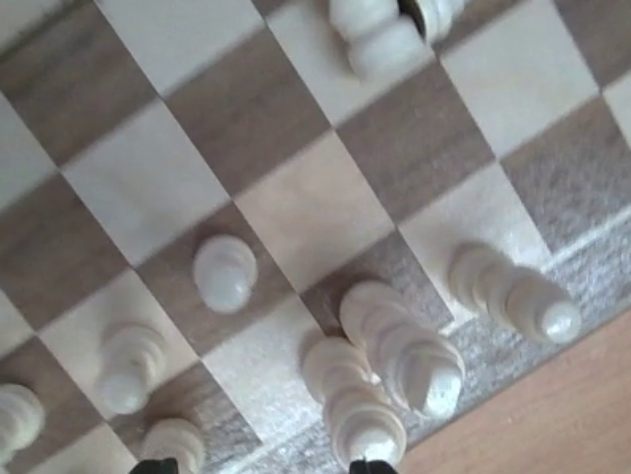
Operator: Tell me by how much the surface at 23,361 is farther from the camera than the surface at 415,396. Tell me briefly.
Robot: By about 1.6 inches.
Operator: Checking: how far is the surface at 561,233 from my camera right now? Tell me briefly.
Robot: 6.6 inches from the camera.
Operator: The surface at 240,164 is how far from the surface at 561,233? Tell me briefly.
Robot: The distance is about 3.4 inches.
